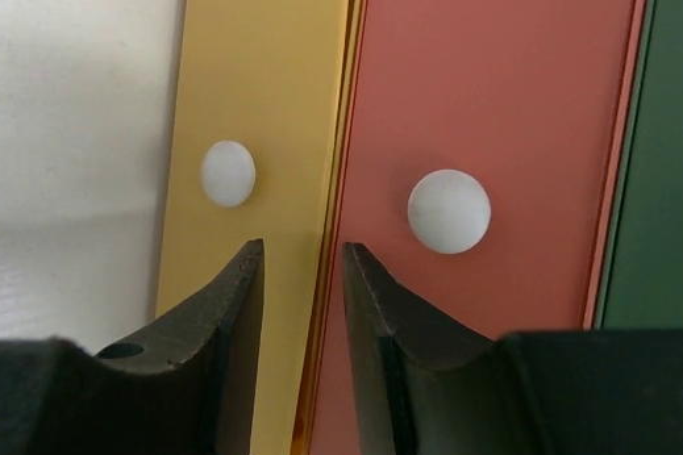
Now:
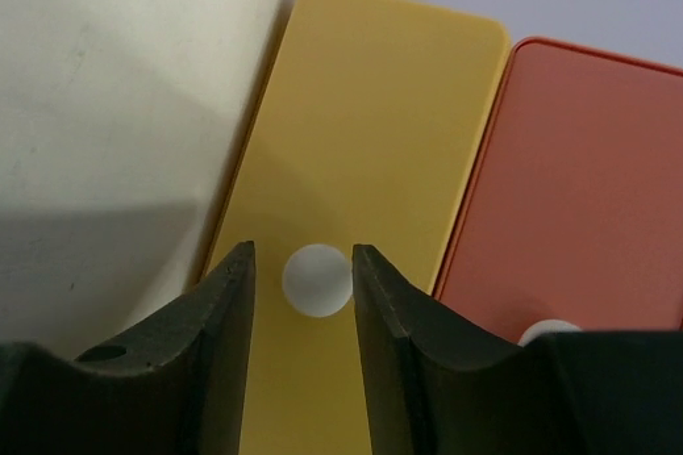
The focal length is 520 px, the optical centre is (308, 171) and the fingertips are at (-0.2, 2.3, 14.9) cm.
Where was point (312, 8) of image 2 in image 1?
out of view
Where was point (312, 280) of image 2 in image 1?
[223, 174]
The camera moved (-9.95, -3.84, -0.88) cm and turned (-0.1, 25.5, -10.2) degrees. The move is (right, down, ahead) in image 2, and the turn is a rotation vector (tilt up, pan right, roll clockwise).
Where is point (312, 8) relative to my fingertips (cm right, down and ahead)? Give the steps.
In image 1: out of view, so can't triangulate
Estimated depth ≈ 17.0 cm
Right of the camera = (x − centre x) × depth / focal length = (312 − 308) × 17.0 / 520 = 0.1 cm
Down from the camera = (y − centre y) × depth / focal length = (8 − 171) × 17.0 / 520 = -5.3 cm
Offset = (right, down, depth) − fingertips = (0.1, -5.3, 17.0) − (-0.2, 2.3, 14.9) = (0.3, -7.6, 2.1) cm
Between the fingers? no
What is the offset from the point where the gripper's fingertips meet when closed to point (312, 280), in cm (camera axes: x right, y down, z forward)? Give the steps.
In image 1: (223, 174)
Lens distortion: small
Without the rotation = (223, 174) rotated by (0.1, -25.5, 10.2) degrees = (-51, 132)
Parallax in x = -51 − 312 = -363 px
Pixels from centre = -51 − 308 = -359 px
Depth = (focal length × move right − pixels from centre × move ahead) / parallax = (520 × (-9.95) − (-359) × (-0.88)) / (-363) = (-5174 − 315.92) / (-363) = -5489.92 / (-363) = 15.1 cm
Right of the camera = (x − centre x) × depth / focal length = (312 − 308) × 15.1 / 520 = 0.1 cm
Down from the camera = (y − centre y) × depth / focal length = (280 − 171) × 15.1 / 520 = 3.2 cm
Offset = (right, down, depth) − fingertips = (0.1, 3.2, 15.1) − (-0.2, 2.3, 14.9) = (0.3, 0.9, 0.2) cm
Between the fingers? yes
